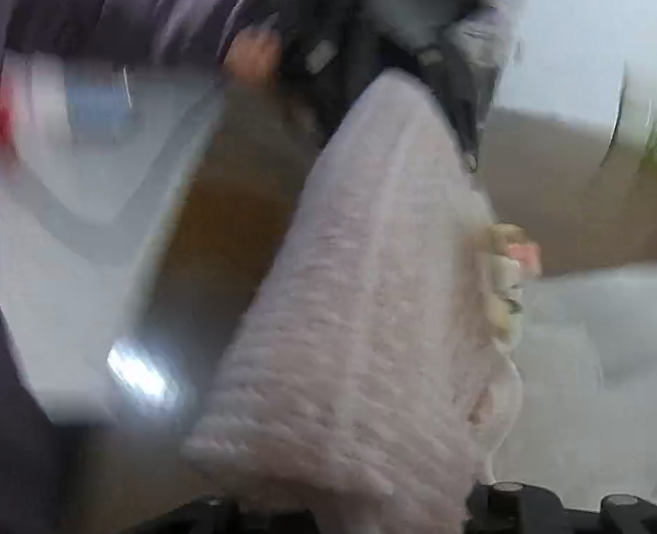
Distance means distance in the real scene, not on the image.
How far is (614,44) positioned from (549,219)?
1.032m

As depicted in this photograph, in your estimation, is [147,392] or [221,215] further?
[221,215]

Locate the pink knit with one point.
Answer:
(361, 323)

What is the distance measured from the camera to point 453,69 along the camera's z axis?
202 mm

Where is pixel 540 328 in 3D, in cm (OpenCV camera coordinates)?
(12.1, 3.4, 28.3)

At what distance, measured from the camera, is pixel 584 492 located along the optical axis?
0.192m

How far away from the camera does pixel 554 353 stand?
266 millimetres

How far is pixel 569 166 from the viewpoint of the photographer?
1.722 feet

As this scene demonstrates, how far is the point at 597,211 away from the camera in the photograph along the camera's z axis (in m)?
0.435

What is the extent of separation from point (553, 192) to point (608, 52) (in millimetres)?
977

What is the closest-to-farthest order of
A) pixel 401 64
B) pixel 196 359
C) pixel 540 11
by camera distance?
1. pixel 401 64
2. pixel 196 359
3. pixel 540 11

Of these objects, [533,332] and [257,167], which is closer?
[533,332]

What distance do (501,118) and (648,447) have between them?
51.1 centimetres

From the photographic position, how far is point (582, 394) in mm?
242

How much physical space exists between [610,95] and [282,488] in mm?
1342

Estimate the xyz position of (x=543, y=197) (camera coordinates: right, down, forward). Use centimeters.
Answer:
(18.9, -6.6, 44.3)

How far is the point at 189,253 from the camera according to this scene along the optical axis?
318 millimetres

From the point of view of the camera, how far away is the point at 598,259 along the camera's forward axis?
0.361m
